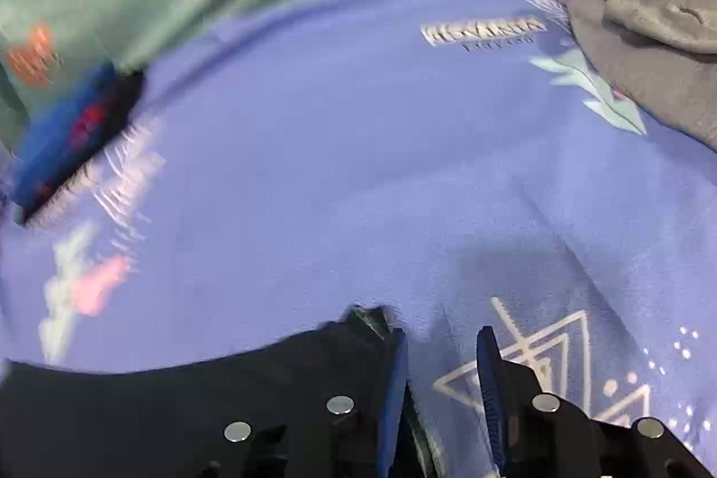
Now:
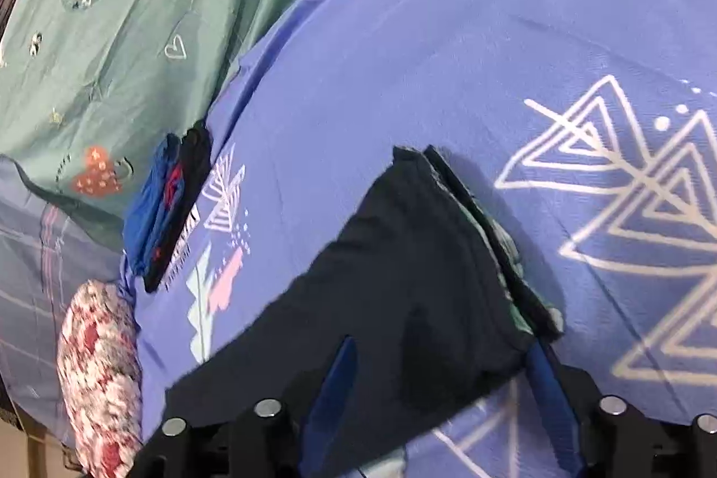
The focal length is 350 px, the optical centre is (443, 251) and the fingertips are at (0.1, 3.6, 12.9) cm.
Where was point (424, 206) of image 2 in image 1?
[361, 375]
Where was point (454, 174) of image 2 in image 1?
[403, 363]
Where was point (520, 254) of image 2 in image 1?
[446, 470]
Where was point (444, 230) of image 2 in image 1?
[377, 414]
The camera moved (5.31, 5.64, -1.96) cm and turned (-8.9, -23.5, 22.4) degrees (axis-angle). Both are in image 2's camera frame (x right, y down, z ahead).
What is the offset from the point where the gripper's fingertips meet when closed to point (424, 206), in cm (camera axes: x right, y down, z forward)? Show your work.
In image 1: (361, 375)
Lens distortion: small
With the camera's turn undone = (361, 375) rotated by (8.9, 23.5, -22.4) degrees = (546, 312)
Parallax in x = 546 - 424 = 122 px
Pixels from centre = 546 - 443 = 103 px
Depth = (focal length * move right - pixels from centre * move ahead) / parallax = (350 * 5.31 - 103 * (-1.96)) / 122 = (1858.5 - (-201.88)) / 122 = 2060.38 / 122 = 16.9 cm
Right of the camera = (x - centre x) * depth / focal length = (424 - 443) * 16.9 / 350 = -0.9 cm
Down from the camera = (y - centre y) * depth / focal length = (206 - 251) * 16.9 / 350 = -2.2 cm
Offset = (right, down, depth) - fingertips = (-0.9, -2.2, 16.9) - (0.1, 3.6, 12.9) = (-1.0, -5.8, 4.0) cm
Is that point where the fingertips would close? no
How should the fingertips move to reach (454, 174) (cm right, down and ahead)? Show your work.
In image 1: (403, 363)
Lens distortion: small
With the camera's turn undone = (403, 363) rotated by (8.9, 23.5, -22.4) degrees = (582, 289)
Parallax in x = 582 - 454 = 128 px
Pixels from centre = 582 - 443 = 139 px
Depth = (focal length * move right - pixels from centre * move ahead) / parallax = (350 * 5.31 - 139 * (-1.96)) / 128 = (1858.5 - (-272.44)) / 128 = 2130.94 / 128 = 16.6 cm
Right of the camera = (x - centre x) * depth / focal length = (454 - 443) * 16.6 / 350 = 0.5 cm
Down from the camera = (y - centre y) * depth / focal length = (174 - 251) * 16.6 / 350 = -3.7 cm
Offset = (right, down, depth) - fingertips = (0.5, -3.7, 16.6) - (0.1, 3.6, 12.9) = (0.4, -7.3, 3.7) cm
Is that point where the fingertips would close? no
